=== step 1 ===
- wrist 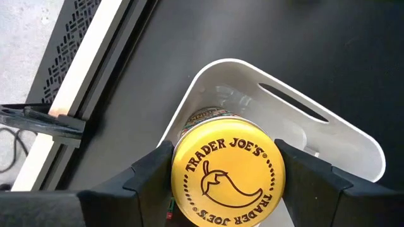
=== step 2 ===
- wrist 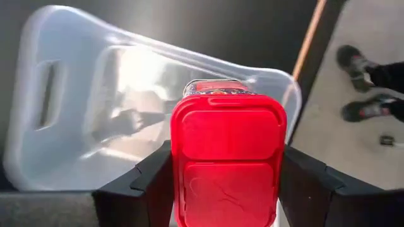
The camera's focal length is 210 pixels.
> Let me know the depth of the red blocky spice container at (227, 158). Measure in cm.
8.7
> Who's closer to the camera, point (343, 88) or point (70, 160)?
point (70, 160)
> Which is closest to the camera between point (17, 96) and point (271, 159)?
point (271, 159)
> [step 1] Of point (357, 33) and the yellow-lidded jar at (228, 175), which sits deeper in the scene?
point (357, 33)
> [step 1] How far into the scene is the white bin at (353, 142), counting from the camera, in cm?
15.2
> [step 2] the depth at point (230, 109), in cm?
8.4
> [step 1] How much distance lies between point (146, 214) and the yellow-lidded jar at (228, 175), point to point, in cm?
3.4
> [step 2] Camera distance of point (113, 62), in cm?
23.0
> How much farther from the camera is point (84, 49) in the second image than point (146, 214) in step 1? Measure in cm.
16.4
